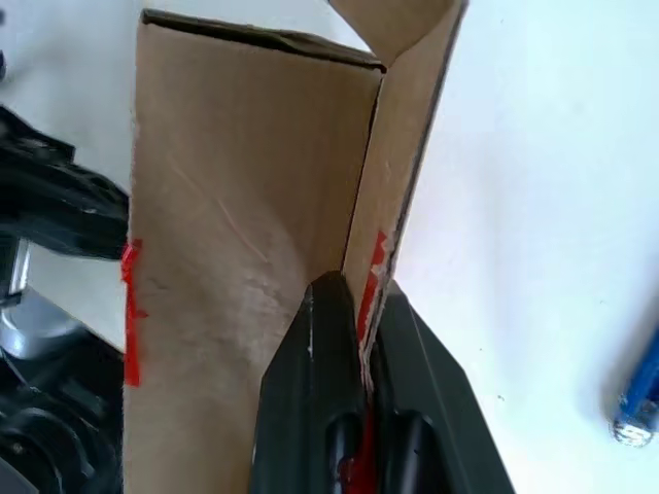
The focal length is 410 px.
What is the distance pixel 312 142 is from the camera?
0.10 meters

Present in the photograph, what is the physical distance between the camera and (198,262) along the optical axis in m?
0.10

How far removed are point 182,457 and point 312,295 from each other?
0.06 m

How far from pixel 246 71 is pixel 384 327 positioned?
0.202 ft

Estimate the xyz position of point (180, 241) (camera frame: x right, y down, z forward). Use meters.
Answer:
(-0.034, -0.001, 0.097)

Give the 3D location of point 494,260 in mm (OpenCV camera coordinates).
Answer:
(73, 7, 174)

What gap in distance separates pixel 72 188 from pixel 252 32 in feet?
0.28

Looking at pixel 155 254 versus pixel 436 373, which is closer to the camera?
pixel 436 373

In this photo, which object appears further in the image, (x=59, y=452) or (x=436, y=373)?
(x=59, y=452)

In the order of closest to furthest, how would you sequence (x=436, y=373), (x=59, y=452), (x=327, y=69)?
(x=436, y=373), (x=327, y=69), (x=59, y=452)

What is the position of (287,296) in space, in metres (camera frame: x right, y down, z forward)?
(-0.009, 0.013, 0.103)

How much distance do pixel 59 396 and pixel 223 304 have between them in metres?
0.38

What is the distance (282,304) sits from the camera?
10.4cm

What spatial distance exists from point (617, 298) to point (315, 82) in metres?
0.15

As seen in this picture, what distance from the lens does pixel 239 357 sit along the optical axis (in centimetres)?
10.5

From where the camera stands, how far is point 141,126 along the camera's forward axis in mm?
89

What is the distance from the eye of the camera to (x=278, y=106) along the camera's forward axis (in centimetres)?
9.2

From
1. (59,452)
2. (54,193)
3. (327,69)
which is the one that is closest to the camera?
(327,69)

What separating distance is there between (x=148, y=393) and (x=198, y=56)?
3.21 inches

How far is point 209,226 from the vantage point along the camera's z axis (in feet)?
0.32

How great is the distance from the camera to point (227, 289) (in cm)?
10.1

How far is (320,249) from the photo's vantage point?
0.332ft

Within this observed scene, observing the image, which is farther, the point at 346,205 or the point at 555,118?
the point at 555,118
